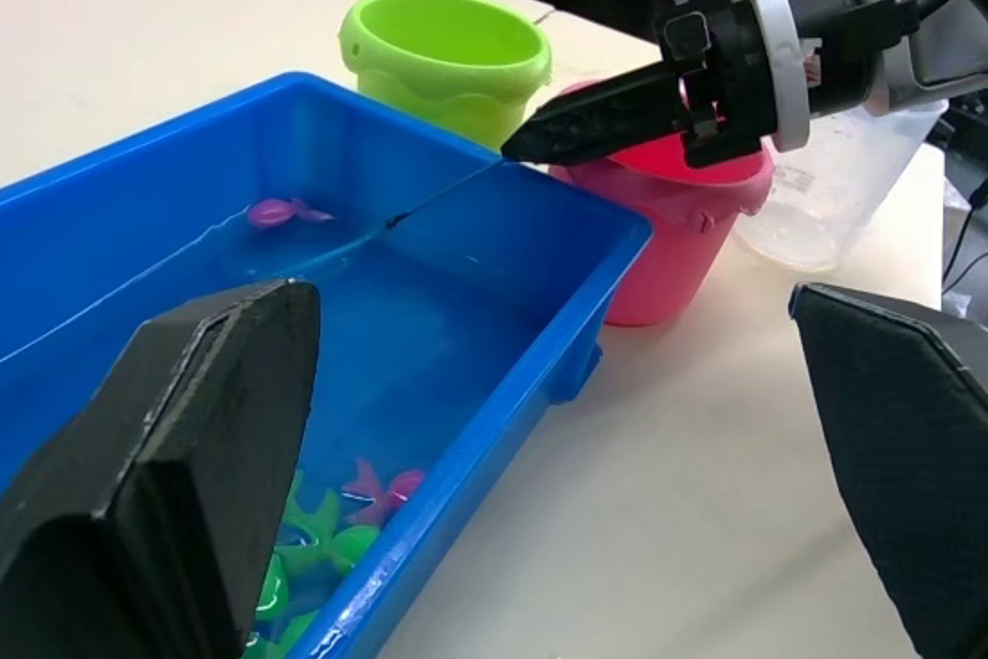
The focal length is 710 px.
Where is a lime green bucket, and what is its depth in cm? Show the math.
Location: (449, 85)
Edge pixels: (348, 15), (532, 93)
Span in the image = √((532 − 348)² + (93 − 15)²) = 200 px
Real span ≈ 10.7 cm
Depth = focal length × real span / span in the image = 710 × 10.7 / 200 = 38.0 cm
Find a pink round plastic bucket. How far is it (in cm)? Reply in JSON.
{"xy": [691, 206], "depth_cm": 30.9}
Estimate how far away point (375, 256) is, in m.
0.347
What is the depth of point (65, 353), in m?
0.263
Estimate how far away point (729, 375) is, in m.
0.353
